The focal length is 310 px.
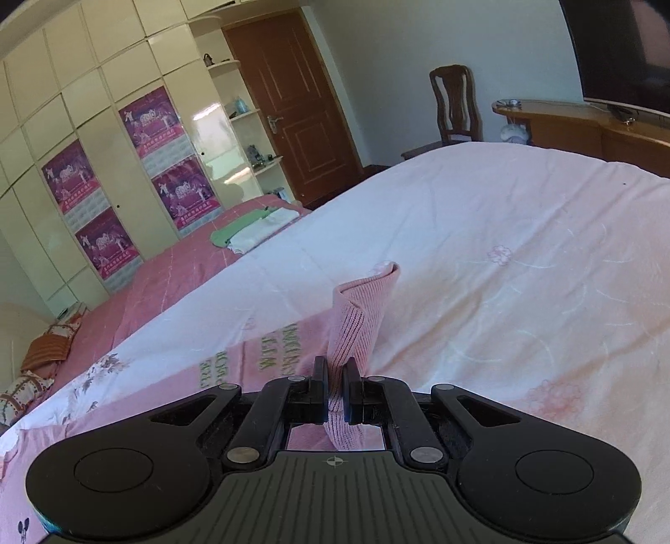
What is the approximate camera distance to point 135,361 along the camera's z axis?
0.350 m

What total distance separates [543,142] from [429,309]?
1501 mm

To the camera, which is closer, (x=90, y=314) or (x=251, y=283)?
(x=251, y=283)

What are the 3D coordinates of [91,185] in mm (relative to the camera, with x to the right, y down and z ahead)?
(-1801, -772, 1681)

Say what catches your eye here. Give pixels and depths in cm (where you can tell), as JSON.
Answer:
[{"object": "chair", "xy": [454, 105], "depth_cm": 175.7}, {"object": "wooden desk", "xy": [587, 126]}]

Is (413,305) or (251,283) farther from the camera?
(251,283)

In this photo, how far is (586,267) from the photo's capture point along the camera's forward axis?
210mm

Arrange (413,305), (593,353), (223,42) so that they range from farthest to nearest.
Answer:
(223,42) → (413,305) → (593,353)

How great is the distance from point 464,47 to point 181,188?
221.5 centimetres

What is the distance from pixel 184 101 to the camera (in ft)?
5.900

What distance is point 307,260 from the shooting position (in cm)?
38.1

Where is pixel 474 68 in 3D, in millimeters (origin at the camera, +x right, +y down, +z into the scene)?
(875, -1405, 1474)

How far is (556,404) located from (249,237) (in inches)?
48.87

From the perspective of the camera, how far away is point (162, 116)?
1.768 m

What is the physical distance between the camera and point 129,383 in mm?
317

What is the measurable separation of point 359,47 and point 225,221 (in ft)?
6.520

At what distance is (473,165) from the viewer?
42.9 cm

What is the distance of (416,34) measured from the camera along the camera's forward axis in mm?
1613
